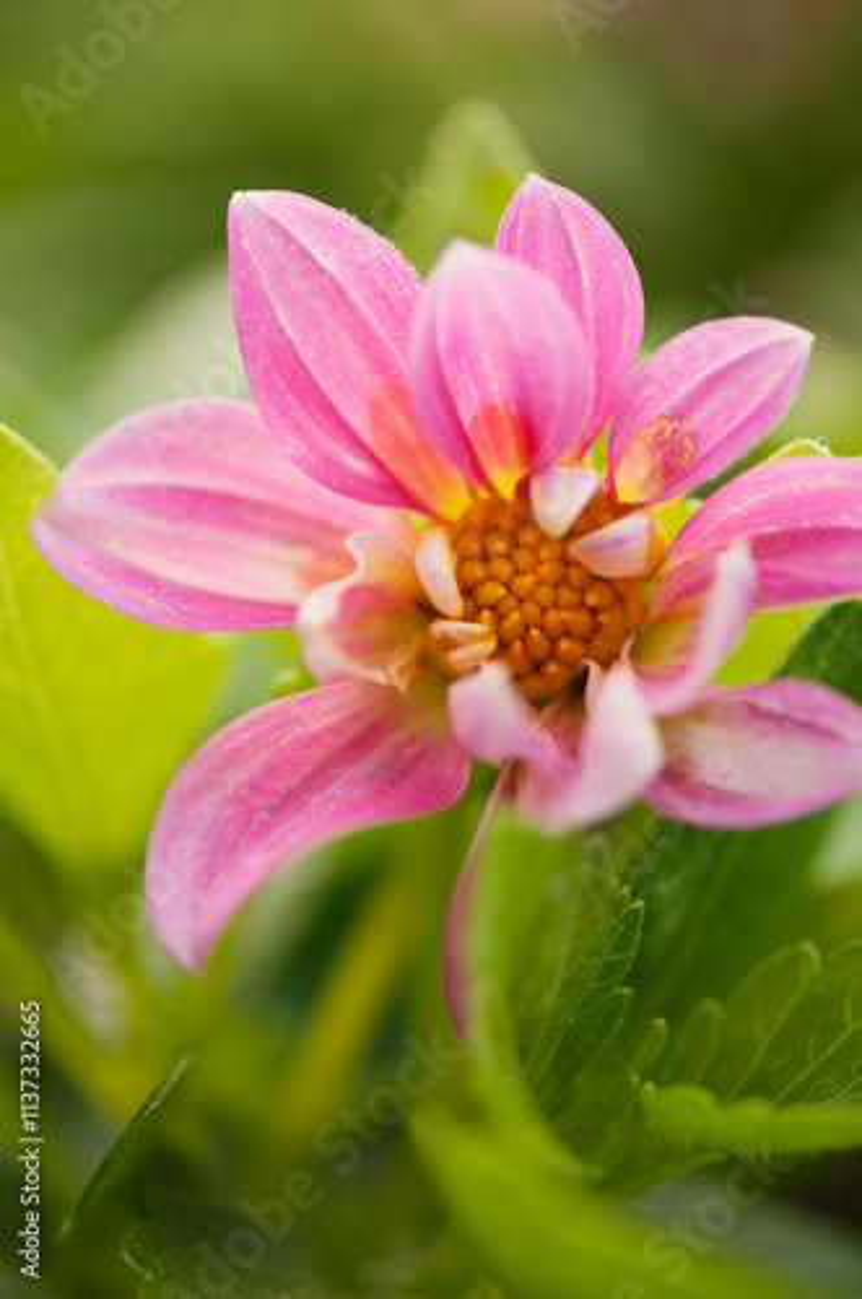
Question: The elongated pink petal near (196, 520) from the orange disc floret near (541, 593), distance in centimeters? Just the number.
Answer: 2.9

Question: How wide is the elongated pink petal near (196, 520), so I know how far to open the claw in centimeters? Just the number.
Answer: 1.8

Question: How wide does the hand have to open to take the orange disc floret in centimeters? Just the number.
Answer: 1.7

